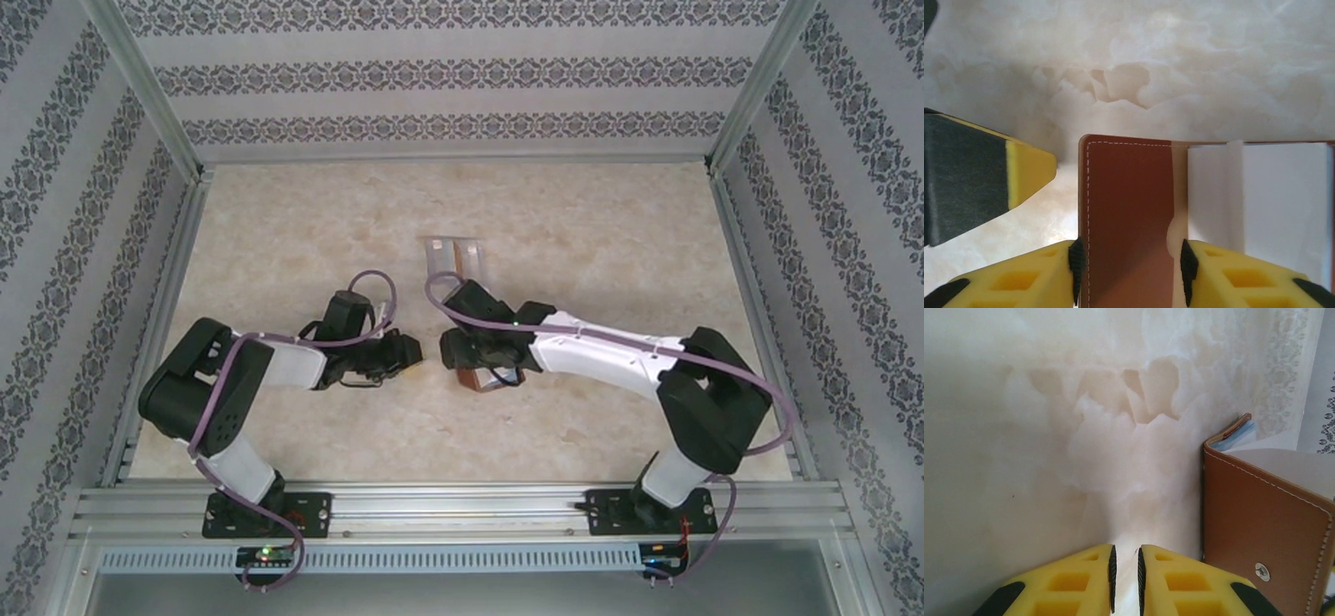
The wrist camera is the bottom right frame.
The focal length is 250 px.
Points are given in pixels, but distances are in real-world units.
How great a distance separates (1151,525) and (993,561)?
0.244 ft

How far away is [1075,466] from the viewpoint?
3.13 inches

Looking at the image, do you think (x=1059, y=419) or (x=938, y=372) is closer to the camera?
(x=938, y=372)

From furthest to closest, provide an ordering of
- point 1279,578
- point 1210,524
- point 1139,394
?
1. point 1210,524
2. point 1279,578
3. point 1139,394

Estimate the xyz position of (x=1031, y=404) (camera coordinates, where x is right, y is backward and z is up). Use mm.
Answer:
(-24, -64, 15)

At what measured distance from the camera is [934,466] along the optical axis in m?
0.051

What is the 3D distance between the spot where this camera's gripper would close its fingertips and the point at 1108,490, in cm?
2.5

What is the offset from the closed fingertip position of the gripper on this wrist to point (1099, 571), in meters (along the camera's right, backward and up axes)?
(-0.008, 0.025, 0.005)

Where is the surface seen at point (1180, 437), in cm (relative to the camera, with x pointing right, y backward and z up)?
(2.8, -12.9, 1.4)

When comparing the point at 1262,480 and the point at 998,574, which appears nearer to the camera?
the point at 998,574

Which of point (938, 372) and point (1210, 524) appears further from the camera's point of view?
point (1210, 524)

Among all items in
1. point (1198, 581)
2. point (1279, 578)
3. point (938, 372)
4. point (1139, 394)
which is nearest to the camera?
point (938, 372)

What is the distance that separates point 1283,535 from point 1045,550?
10.3 cm

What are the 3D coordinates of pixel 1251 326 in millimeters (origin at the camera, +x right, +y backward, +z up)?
(94, -185, 102)

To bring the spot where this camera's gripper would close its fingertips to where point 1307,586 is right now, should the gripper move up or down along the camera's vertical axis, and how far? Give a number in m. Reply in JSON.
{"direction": "down", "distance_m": 0.020}

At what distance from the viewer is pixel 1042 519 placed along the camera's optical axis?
7.3 centimetres

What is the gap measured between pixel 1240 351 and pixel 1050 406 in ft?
0.524

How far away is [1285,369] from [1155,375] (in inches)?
11.41

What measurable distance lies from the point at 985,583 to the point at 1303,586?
0.416 feet

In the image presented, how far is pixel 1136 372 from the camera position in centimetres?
9.4

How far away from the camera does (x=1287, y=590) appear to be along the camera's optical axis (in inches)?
4.66

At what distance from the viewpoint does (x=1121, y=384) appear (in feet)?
0.292

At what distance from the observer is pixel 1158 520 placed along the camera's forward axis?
0.127 metres

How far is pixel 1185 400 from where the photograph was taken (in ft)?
0.415

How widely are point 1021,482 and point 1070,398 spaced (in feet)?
0.090

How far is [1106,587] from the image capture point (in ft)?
0.225

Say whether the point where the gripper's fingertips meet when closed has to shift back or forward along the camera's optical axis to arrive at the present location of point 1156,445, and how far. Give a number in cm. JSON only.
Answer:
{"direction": "forward", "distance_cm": 1.9}
